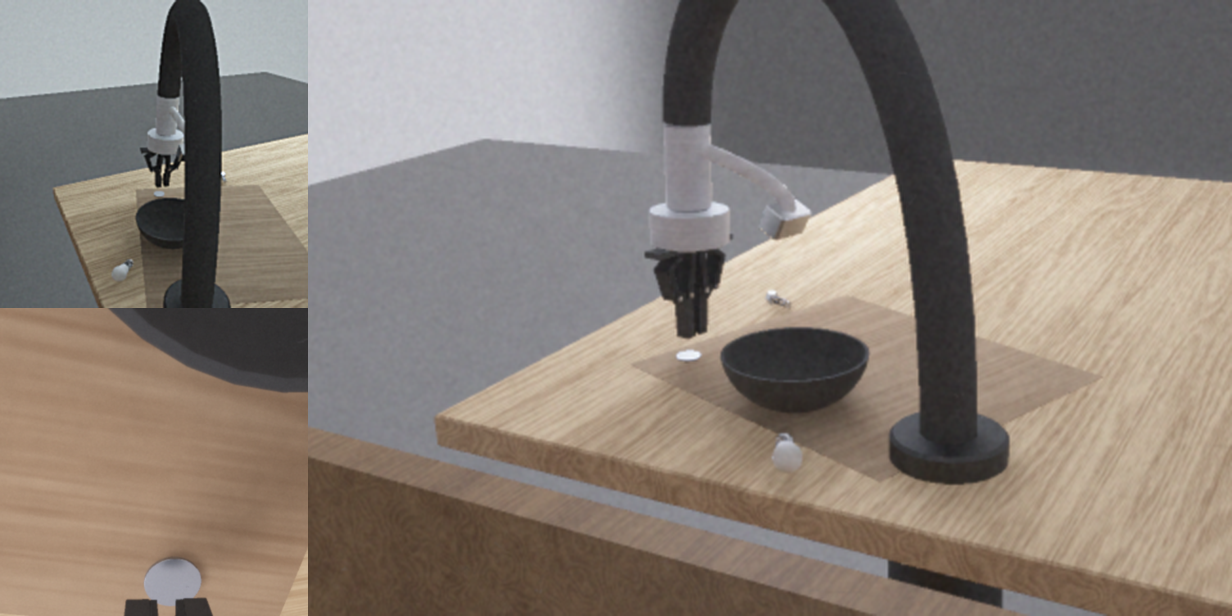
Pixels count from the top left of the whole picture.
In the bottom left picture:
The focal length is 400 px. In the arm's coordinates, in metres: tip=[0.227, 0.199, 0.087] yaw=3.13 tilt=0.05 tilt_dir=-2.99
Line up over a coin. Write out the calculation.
Coin: at (172, 580)
Spot straight below the gripper: (159, 580)
Error right in the image ≈ 0.006 m
Error up in the image ≈ 0.000 m
Image right, in the arm's axes = (cos(yaw), sin(yaw)) = (cos(3.13), sin(3.13)) = (-1.000, 0.012)
Image up, in the arm's axes = (-sin(yaw), cos(yaw)) = (-0.012, -1.000)
Move = error right * image right + error up * image up = 0.006 * (-1.000, 0.012) + 0.000 * (-0.012, -1.000) = (-0.006, 0.000) m
Target = tip + move = (0.227, 0.199) + (-0.006, 0.000) = (0.221, 0.199) m
Length of the move = sqrt((-0.006)^2 + 0.000^2) = 0.006 m
Lined up before moving (within 0.02 m)? 0.006 < 0.02, so yes
